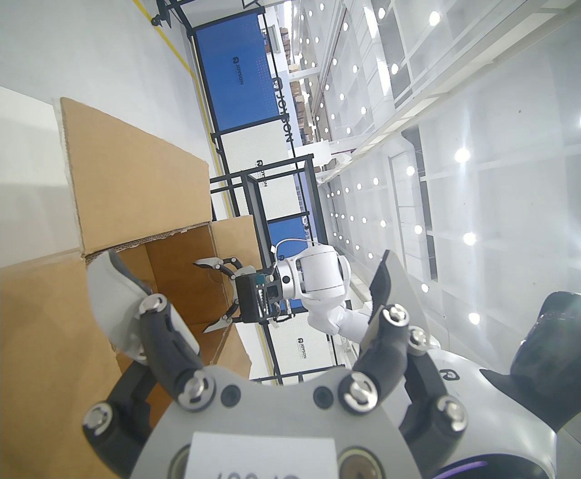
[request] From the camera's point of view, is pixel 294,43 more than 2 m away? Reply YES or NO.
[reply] YES
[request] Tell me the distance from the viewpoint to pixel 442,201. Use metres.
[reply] 3.89 m
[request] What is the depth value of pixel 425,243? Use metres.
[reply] 4.55 m
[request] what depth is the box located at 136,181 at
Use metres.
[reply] 0.22 m
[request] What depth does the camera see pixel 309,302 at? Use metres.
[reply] 0.43 m
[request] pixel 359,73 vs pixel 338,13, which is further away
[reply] pixel 359,73
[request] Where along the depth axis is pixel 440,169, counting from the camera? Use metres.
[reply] 3.79 m
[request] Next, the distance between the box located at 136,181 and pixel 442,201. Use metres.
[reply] 4.91 m
